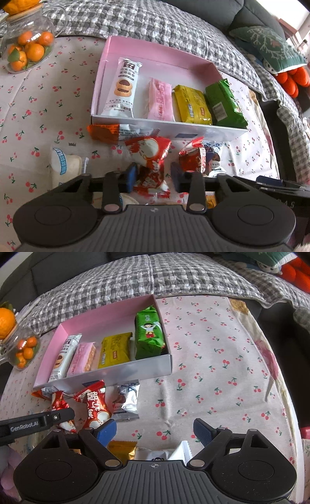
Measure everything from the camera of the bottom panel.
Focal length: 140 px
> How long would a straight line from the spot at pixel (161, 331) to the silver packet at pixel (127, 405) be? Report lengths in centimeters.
11.6 centimeters
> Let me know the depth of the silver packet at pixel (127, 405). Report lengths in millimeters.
190 millimeters
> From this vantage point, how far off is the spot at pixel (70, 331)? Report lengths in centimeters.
32.1 centimeters
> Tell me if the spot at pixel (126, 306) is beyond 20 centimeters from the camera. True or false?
True
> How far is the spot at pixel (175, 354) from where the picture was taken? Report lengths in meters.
0.243 meters
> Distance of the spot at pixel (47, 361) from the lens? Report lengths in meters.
0.241 meters
